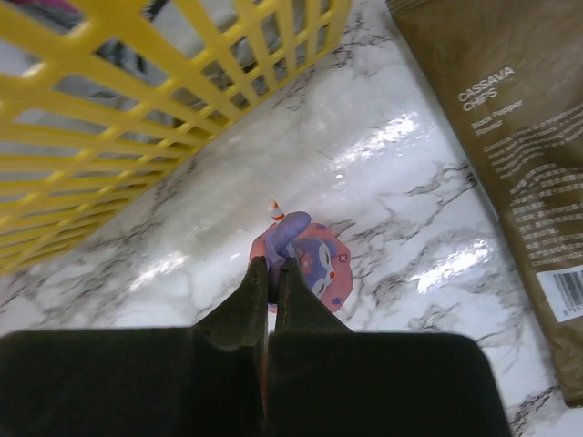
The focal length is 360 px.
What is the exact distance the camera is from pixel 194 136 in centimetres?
20.9

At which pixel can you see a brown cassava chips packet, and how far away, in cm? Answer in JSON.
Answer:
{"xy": [510, 137], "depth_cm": 19.6}

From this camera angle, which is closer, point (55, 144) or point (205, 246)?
point (55, 144)

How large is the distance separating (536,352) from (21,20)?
297 mm

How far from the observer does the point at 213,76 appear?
0.174 meters

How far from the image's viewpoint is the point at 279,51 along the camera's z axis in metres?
0.177

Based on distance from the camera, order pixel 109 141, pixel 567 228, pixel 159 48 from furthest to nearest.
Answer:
pixel 567 228 → pixel 109 141 → pixel 159 48

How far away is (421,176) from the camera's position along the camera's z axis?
9.31 inches

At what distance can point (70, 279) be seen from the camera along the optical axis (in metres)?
0.276

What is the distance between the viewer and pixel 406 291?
0.793 feet

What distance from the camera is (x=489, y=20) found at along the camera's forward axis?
194mm

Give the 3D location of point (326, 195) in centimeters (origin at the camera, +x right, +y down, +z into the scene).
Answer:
(2.2, -1.7, 24.6)

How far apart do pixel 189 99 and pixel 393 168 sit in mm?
137

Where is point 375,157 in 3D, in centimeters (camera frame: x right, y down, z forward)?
(5.5, -4.2, 24.0)

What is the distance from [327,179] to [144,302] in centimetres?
16.4

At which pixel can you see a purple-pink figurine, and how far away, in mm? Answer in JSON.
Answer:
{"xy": [314, 259], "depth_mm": 169}

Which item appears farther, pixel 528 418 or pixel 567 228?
pixel 528 418

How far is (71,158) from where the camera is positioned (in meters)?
0.139

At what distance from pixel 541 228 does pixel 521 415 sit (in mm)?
128
